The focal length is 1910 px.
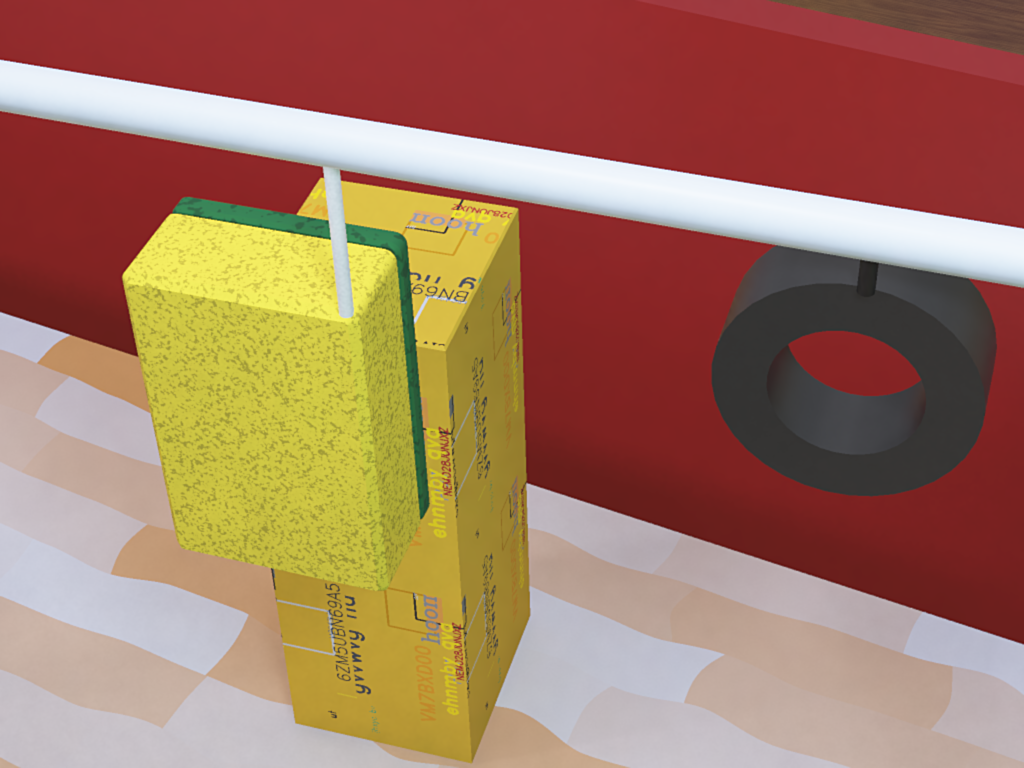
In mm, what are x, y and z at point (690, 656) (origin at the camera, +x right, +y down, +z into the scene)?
(66, 101, 709)

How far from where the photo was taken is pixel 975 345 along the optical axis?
0.371 metres

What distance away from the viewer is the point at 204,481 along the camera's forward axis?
46.1cm

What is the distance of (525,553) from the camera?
69.8cm

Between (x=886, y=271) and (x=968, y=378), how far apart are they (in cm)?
2.6

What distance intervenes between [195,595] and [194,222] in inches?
12.83

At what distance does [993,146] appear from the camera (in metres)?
0.693

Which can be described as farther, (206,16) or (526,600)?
(206,16)

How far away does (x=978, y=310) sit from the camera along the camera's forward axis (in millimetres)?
377

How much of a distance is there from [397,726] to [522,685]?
5.3 centimetres

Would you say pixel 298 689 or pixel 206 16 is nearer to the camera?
pixel 298 689

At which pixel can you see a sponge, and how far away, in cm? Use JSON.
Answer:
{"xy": [282, 390], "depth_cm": 43.2}

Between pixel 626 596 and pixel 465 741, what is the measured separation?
10.0 centimetres

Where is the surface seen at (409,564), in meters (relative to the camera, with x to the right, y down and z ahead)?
(-0.033, 0.058, 0.615)

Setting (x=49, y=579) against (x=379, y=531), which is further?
(x=49, y=579)

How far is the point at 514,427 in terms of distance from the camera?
2.126 ft

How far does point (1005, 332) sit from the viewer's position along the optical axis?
29.16 inches

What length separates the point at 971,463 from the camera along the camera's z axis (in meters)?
0.788
